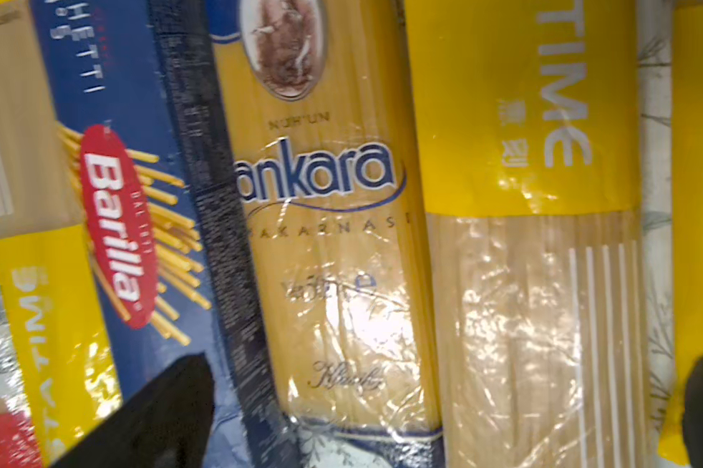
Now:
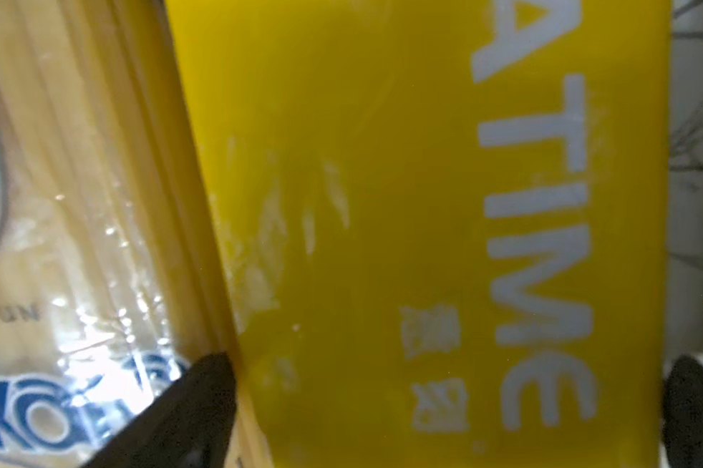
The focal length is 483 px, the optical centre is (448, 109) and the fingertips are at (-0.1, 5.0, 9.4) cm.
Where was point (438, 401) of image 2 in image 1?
[514, 150]
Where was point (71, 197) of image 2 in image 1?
[350, 61]
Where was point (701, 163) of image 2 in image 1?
[662, 62]
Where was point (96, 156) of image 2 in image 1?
[362, 42]
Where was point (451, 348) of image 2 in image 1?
[521, 121]
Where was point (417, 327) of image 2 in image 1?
[505, 110]
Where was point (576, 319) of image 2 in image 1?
[579, 110]
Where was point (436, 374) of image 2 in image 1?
[513, 135]
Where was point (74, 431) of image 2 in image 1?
[334, 182]
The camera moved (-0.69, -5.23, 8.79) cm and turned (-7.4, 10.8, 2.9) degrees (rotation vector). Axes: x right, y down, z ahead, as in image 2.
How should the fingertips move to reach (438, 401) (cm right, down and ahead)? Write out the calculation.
Same point in image 1: (514, 150)
Lens distortion: small
Without the rotation = (514, 150) rotated by (7.4, -10.8, -2.9) degrees = (423, 86)
Disparity in y = 86 - 401 = -315 px
Pixels from centre = 86 - 109 = -23 px
Depth = (focal length · move down - pixels from centre · move ahead) / disparity = (483 · (-5.23) - (-23) · 8.79) / (-315) = (-2526.09 - (-202.17)) / (-315) = -2323.92 / (-315) = 7.4 cm
Right of the camera ≈ -0.1 cm
Down from the camera ≈ 4.2 cm
From the fingertips = (right, down, depth) - fingertips = (-0.1, 4.2, 7.4) - (-0.1, 5.0, 9.4) = (0.0, -0.8, -2.0) cm
If I closed now, would that point be between the fingertips? maybe
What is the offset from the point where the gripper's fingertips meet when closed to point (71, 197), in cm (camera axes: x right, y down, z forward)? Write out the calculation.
Same point in image 1: (350, 61)
Lens distortion: small
Without the rotation = (350, 61) rotated by (7.4, -10.8, -2.9) degrees = (243, 0)
Disparity in y = 0 - 197 = -197 px
Pixels from centre = 0 - 109 = -109 px
Depth = (focal length · move down - pixels from centre · move ahead) / disparity = (483 · (-5.23) - (-109) · 8.79) / (-197) = (-2526.09 - (-958.11)) / (-197) = -1567.98 / (-197) = 8.0 cm
Right of the camera = (x - centre x) · depth / focal length = (71 - 448) · 8.0 / 483 = -6.2 cm
Down from the camera = (y - centre y) · depth / focal length = (197 - 109) · 8.0 / 483 = 1.5 cm
From the fingertips = (right, down, depth) - fingertips = (-6.2, 1.5, 8.0) - (-0.1, 5.0, 9.4) = (-6.1, -3.5, -1.4) cm
If I closed now, would that point be between the fingertips? no
